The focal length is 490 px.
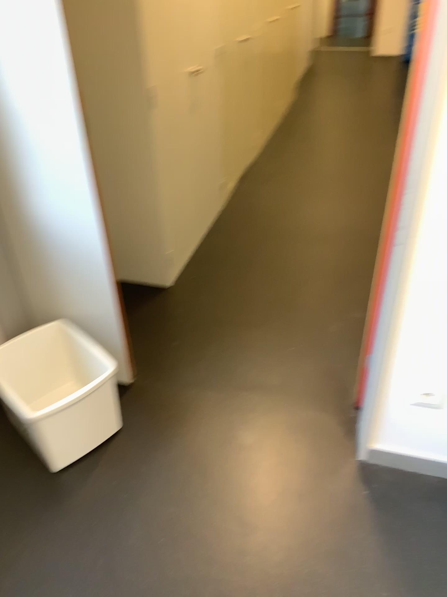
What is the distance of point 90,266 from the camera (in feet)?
5.70

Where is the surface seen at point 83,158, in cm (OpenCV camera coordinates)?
(-43, -42, 154)

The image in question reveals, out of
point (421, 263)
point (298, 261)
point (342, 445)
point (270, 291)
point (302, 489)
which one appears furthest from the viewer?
point (298, 261)

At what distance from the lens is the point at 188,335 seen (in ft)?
7.57

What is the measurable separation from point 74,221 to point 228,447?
0.95 meters

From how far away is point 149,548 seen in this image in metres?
1.49

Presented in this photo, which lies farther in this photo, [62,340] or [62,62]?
[62,340]

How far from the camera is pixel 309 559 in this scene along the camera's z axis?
145 cm

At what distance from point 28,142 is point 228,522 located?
1333mm

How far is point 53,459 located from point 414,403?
1187mm

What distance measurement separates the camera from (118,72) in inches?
80.6

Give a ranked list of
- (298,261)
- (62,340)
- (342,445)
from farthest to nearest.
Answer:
(298,261)
(62,340)
(342,445)

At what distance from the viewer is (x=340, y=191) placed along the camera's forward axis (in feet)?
11.9

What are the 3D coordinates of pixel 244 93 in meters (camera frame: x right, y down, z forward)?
(0.17, -1.52, 3.79)

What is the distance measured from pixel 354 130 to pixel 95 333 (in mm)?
3764

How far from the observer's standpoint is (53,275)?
1.81 metres

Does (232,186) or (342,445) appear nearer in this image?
(342,445)

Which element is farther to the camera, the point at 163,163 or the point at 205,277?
the point at 205,277

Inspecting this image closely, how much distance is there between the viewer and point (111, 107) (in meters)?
2.15

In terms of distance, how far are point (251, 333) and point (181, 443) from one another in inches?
26.7

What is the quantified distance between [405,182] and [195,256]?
6.03ft

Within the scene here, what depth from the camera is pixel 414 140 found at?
109 cm

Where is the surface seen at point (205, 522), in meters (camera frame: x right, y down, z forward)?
(-0.06, 0.72, 1.55)
